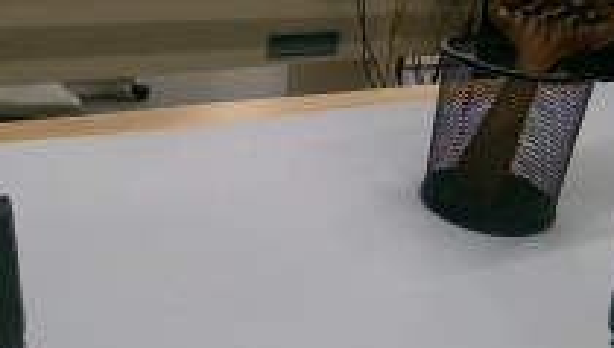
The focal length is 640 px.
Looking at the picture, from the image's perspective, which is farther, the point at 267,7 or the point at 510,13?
the point at 267,7

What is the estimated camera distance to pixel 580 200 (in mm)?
436

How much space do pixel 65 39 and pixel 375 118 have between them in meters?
1.09

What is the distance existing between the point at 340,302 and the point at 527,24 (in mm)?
210

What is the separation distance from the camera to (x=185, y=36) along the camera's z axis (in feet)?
5.10

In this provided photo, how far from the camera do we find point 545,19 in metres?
0.39

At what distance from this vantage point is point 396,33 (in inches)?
72.48

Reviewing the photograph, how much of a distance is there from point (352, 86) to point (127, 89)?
0.87 m

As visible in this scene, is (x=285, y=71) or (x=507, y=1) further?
(x=285, y=71)

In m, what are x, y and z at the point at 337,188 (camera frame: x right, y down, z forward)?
(0.019, 0.010, 0.421)

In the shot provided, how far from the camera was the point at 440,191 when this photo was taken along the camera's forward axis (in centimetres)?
39.5

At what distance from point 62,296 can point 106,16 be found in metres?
1.27

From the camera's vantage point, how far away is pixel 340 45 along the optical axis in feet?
5.81

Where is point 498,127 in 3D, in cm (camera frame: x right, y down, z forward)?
(10.4, -2.6, 35.9)

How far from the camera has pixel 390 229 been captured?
14.83 inches

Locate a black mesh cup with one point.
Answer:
(507, 138)

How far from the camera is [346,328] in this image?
29.0cm

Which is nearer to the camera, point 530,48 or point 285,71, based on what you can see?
point 530,48
